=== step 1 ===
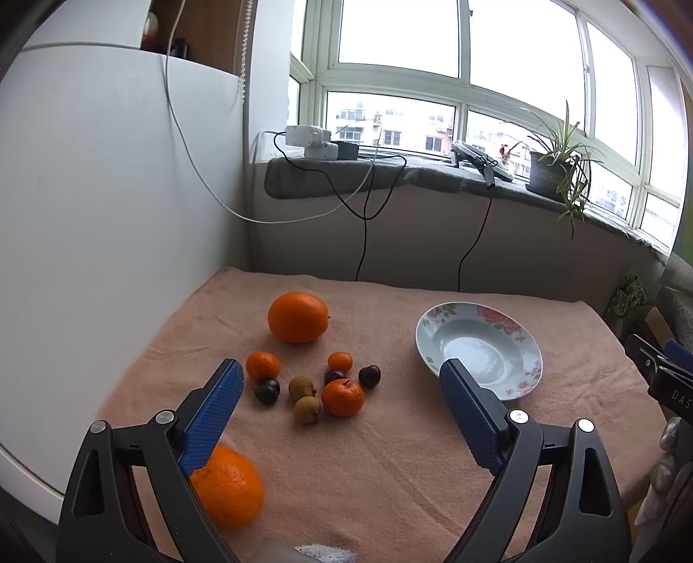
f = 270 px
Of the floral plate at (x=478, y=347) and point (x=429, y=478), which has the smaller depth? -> point (x=429, y=478)
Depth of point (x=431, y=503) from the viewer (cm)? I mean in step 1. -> 15.9
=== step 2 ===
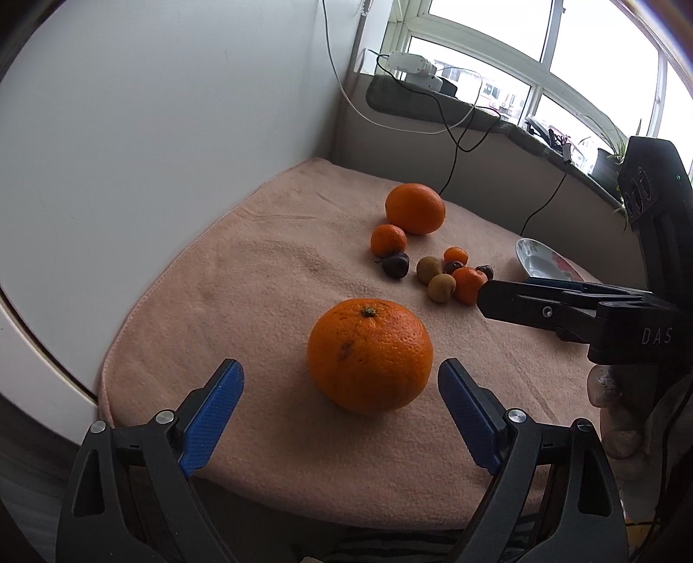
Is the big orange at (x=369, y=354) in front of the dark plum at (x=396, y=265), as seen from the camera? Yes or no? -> yes
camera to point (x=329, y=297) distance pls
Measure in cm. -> 21.6
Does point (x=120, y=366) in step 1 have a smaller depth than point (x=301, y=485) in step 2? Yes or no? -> no
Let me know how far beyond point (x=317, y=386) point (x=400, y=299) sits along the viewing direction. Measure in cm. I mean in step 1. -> 14.9
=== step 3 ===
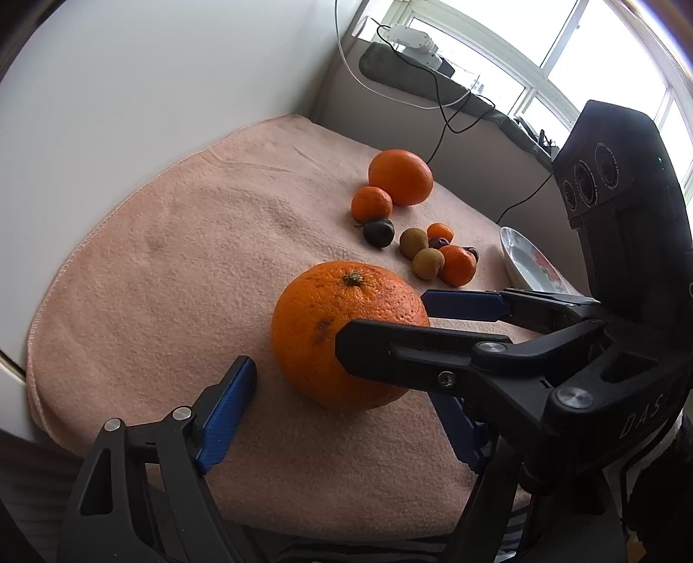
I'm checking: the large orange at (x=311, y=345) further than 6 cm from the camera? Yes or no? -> yes
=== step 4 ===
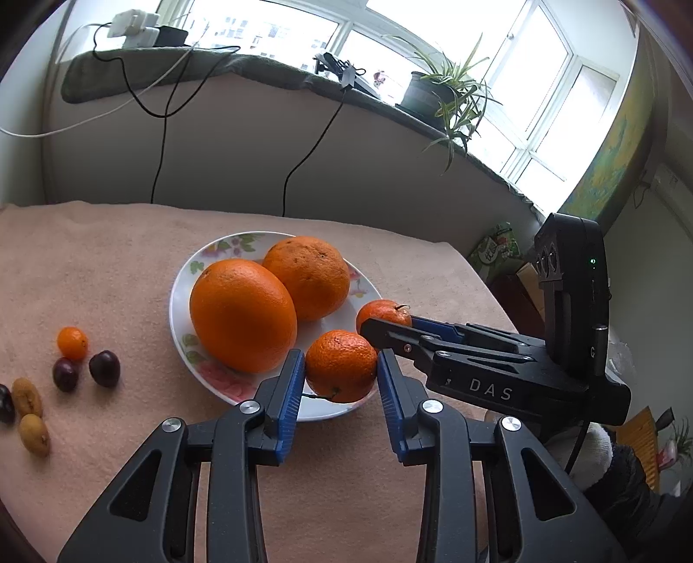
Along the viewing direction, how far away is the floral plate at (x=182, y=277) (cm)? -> 17.4
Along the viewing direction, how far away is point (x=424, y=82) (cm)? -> 43.4
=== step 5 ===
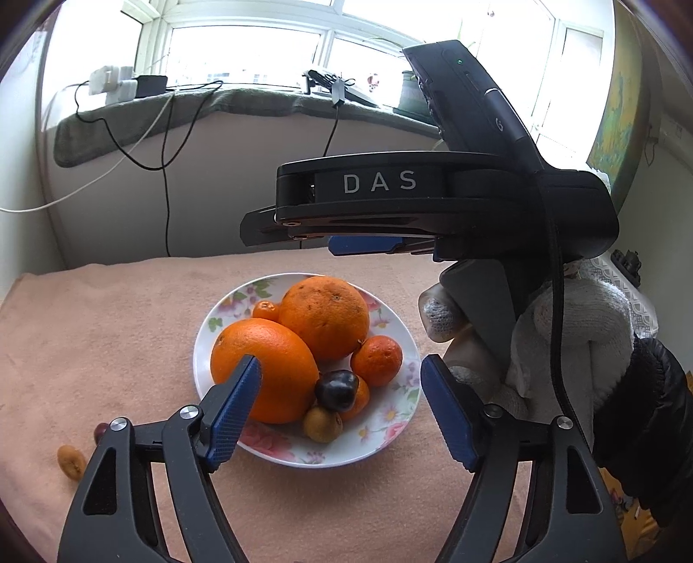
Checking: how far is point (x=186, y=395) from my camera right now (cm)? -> 17.1
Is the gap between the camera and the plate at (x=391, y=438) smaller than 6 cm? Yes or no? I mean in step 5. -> no
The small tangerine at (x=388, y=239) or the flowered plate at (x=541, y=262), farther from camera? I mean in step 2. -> flowered plate
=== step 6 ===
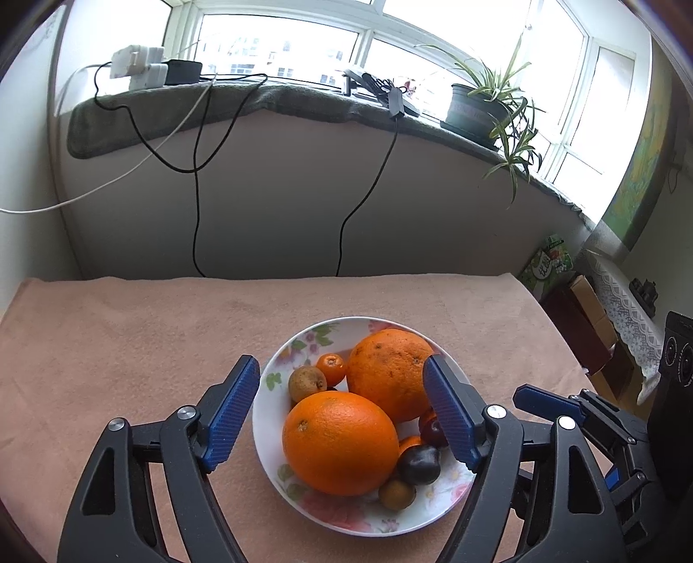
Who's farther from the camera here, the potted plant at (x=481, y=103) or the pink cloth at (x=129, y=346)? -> potted plant
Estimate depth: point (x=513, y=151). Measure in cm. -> 31.8
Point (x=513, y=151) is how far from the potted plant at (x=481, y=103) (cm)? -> 15.2
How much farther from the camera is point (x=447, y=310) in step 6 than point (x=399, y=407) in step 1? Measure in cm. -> 6.9
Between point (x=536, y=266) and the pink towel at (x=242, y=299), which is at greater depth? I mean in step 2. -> point (x=536, y=266)
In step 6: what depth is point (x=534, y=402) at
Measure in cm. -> 13.3
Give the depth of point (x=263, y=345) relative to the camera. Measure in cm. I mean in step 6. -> 22.4
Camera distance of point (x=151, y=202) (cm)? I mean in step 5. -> 33.0
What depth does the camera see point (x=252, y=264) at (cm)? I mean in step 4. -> 15.2
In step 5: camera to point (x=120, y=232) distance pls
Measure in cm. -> 33.3
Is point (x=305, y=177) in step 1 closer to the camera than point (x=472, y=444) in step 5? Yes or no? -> no
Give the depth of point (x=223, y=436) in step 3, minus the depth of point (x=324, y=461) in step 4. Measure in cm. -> -7.5
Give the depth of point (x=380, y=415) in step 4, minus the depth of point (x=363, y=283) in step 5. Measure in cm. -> -13.0
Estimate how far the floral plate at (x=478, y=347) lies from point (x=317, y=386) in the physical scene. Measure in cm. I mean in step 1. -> 22.3
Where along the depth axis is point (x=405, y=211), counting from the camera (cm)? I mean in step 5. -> 7.0
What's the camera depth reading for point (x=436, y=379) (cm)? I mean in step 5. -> 9.8
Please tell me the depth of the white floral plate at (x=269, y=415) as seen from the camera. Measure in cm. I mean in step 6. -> 15.7
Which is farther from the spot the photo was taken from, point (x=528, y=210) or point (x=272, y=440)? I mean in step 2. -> point (x=528, y=210)
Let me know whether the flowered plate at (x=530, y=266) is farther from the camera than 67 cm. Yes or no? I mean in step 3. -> no
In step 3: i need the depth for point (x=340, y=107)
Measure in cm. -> 47.3
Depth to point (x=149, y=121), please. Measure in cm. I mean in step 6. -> 22.3
